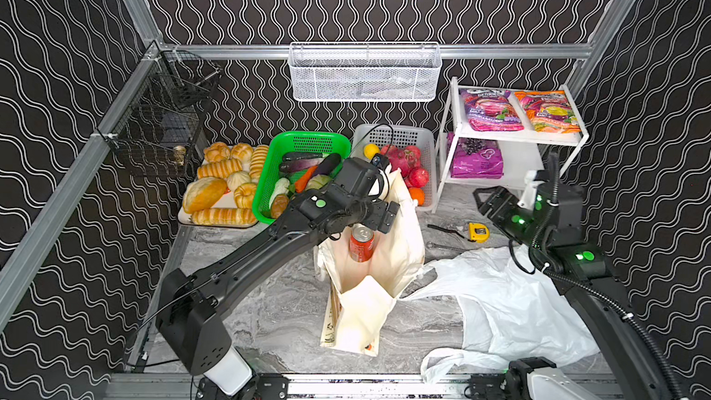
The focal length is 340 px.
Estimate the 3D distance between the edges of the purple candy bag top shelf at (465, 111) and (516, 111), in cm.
12.1
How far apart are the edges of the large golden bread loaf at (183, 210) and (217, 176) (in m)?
0.147
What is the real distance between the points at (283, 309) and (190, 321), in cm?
49.3
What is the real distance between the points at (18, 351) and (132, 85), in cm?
58.2
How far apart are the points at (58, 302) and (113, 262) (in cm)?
16.0
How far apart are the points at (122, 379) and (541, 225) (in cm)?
94.7
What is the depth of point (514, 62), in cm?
99.9
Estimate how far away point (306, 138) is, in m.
1.172
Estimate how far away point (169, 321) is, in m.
0.451
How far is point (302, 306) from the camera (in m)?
0.888
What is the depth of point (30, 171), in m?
0.574
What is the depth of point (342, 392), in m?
0.774
